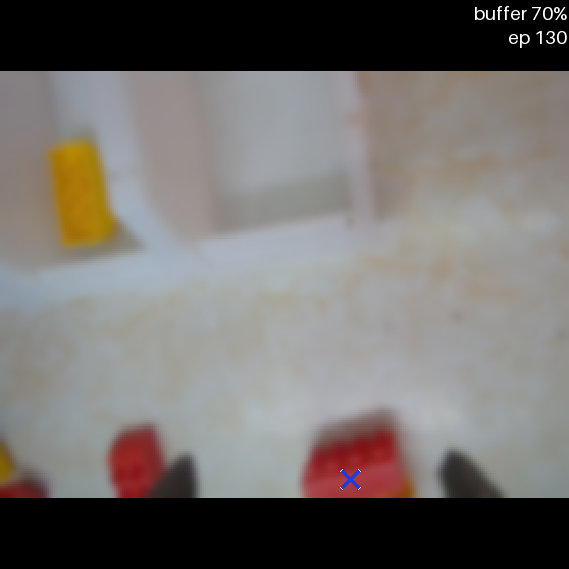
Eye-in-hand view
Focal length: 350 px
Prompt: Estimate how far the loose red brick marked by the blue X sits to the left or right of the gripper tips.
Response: Measured sideways from the fingers, the position of the loose red brick marked by the blue X is 0.9 inches to the right.

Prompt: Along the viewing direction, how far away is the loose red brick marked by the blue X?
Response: Along the camera's viewing axis, the loose red brick marked by the blue X is 8.6 inches out.

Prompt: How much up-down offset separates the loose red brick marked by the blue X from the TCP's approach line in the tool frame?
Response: In the eye-in-hand camera, the up/down gap between the gripper's aim and the loose red brick marked by the blue X is 4.6 inches down.

